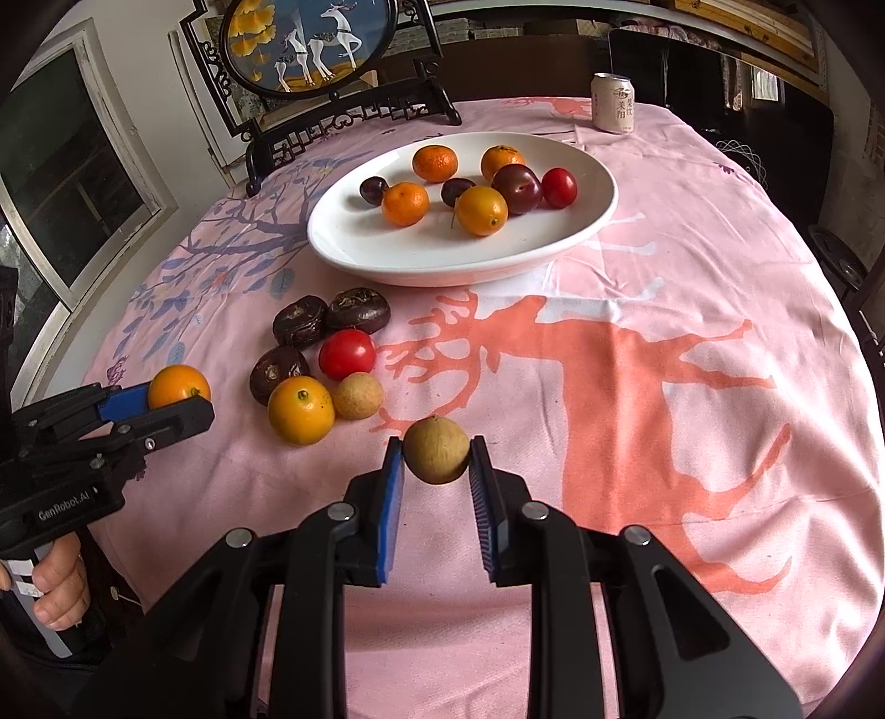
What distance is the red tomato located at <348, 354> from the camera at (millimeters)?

177 mm

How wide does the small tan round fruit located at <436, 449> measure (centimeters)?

2.2 cm

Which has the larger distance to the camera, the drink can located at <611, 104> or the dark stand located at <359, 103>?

the dark stand

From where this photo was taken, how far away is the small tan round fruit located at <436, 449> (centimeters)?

10.7 cm

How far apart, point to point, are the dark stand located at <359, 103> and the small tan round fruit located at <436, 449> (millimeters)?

619 mm

